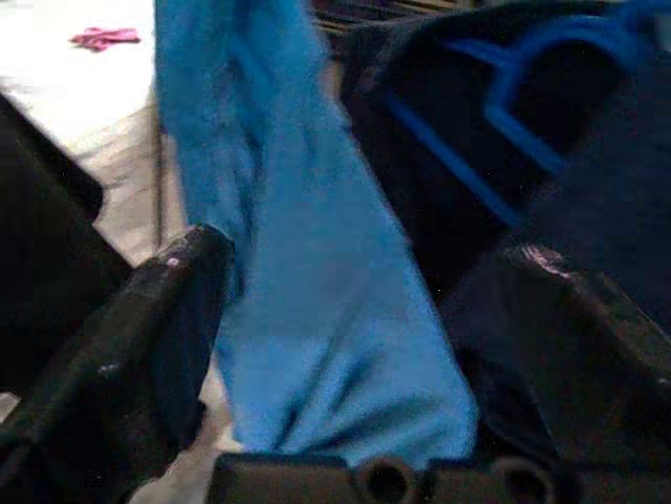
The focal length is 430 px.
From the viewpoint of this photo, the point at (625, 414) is 0.064 metres away.
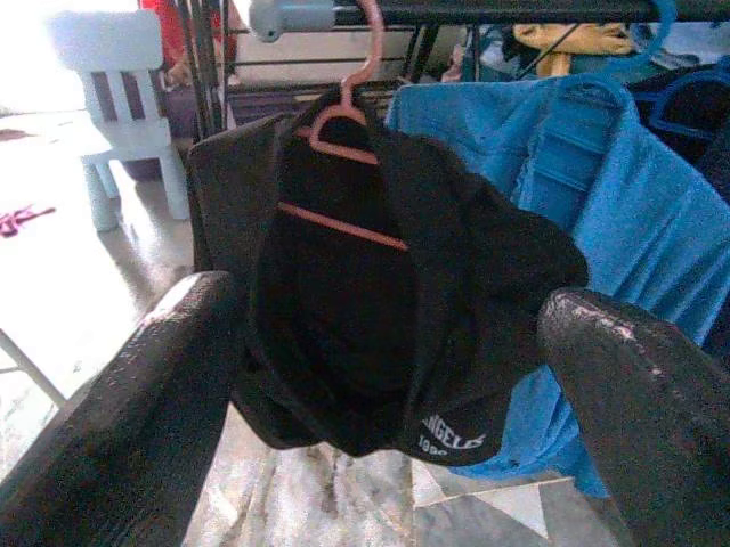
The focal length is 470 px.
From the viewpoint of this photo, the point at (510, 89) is 0.443 metres away.
